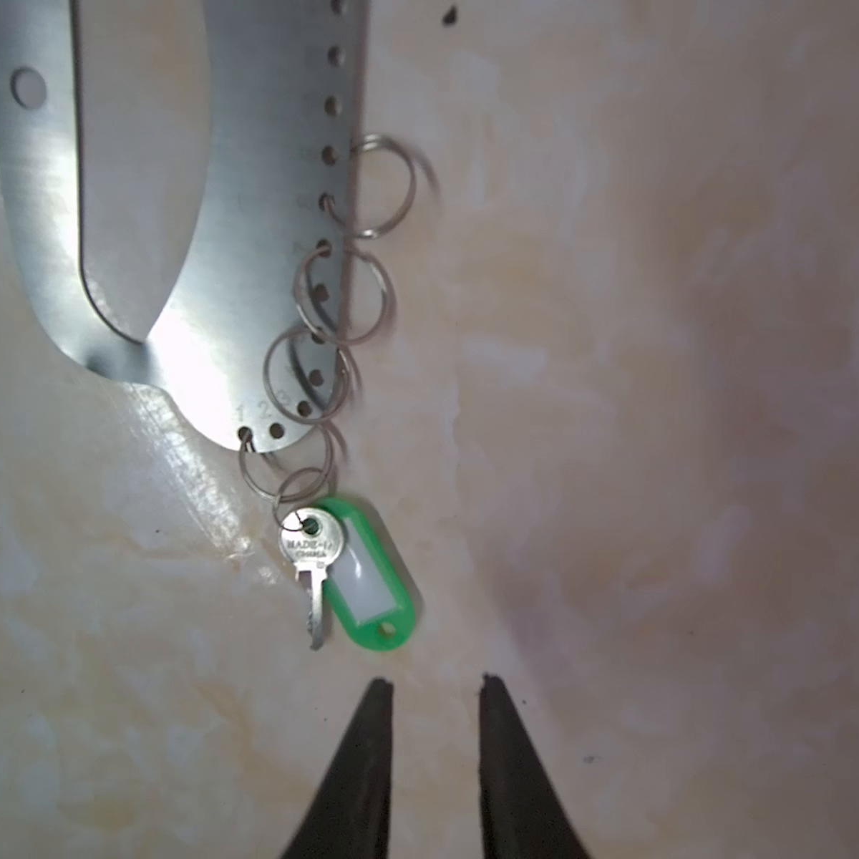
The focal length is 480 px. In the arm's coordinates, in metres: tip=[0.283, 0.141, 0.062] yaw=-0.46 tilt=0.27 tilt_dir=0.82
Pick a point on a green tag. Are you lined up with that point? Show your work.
Green tag: pixel (364, 588)
Going straight down, the gripper lands at: (414, 571)
Error right in the picture: about -0.015 m
Error up in the picture: about -0.004 m
Picture right, in the arm's axes = (cos(yaw), sin(yaw)) = (cos(-0.46), sin(-0.46)) = (0.896, -0.444)
Picture up, in the arm's axes = (-sin(yaw), cos(yaw)) = (0.444, 0.896)
Move = error right * picture right + error up * picture up = -0.015 * (0.896, -0.444) + (-0.004) * (0.444, 0.896) = (-0.015, 0.003) m
Target = tip + move = (0.283, 0.141) + (-0.015, 0.003) = (0.268, 0.144) m
Length of the move = sqrt((-0.015)^2 + 0.003^2) = 0.015 m
Lined up (within 0.02 m)? 0.015 < 0.02, so yes
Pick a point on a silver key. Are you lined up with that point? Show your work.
Silver key: pixel (311, 535)
Going straight down, the gripper lands at: (414, 571)
Error right in the picture: about -0.030 m
Error up in the picture: about 0.013 m
Picture right, in the arm's axes = (cos(yaw), sin(yaw)) = (cos(-0.46), sin(-0.46)) = (0.896, -0.444)
Picture up, in the arm's axes = (-sin(yaw), cos(yaw)) = (0.444, 0.896)
Move = error right * picture right + error up * picture up = -0.030 * (0.896, -0.444) + 0.013 * (0.444, 0.896) = (-0.021, 0.025) m
Target = tip + move = (0.283, 0.141) + (-0.021, 0.025) = (0.262, 0.166) m
Length of the move = sqrt((-0.021)^2 + 0.025^2) = 0.033 m
Lined up (within 0.02 m)? 0.033 >= 0.02, so no
